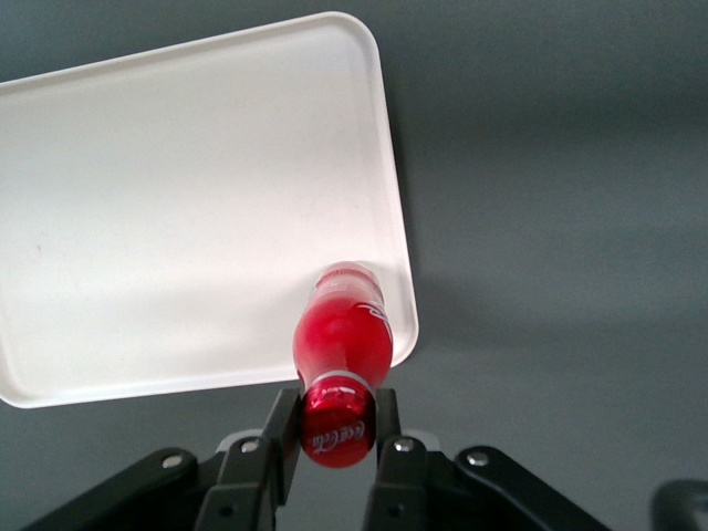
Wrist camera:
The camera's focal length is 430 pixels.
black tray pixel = Can't see any black tray
the coke bottle distance from viewpoint = 17.6 cm
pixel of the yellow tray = Not visible
tray position in the image = column 167, row 199
camera-to-spot at column 543, row 104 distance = 29.7 cm
